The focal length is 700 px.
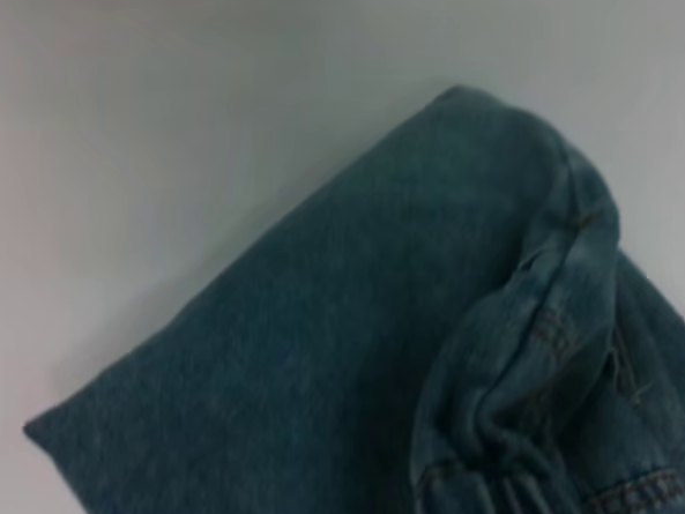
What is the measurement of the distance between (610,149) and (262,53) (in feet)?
0.515

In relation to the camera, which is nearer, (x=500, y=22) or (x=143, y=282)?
(x=143, y=282)

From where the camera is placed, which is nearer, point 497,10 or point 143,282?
point 143,282

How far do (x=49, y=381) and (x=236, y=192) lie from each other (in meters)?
0.094

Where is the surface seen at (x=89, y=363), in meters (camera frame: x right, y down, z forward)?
(-0.087, 0.037, 0.245)

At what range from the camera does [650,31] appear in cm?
33.4

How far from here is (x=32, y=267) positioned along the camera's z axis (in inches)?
9.88

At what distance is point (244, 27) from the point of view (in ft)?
0.969

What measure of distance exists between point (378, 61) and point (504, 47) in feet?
0.197

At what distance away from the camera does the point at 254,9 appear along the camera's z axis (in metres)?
0.299

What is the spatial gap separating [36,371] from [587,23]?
277 mm

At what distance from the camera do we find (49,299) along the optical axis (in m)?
0.249

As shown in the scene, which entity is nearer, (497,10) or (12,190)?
(12,190)

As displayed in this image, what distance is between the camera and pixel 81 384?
0.244m

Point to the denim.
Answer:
[329, 364]

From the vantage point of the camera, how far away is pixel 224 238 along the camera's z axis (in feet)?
0.874

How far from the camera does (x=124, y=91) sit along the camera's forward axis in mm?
278

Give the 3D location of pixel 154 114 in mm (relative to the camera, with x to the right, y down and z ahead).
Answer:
(-73, -55, 277)
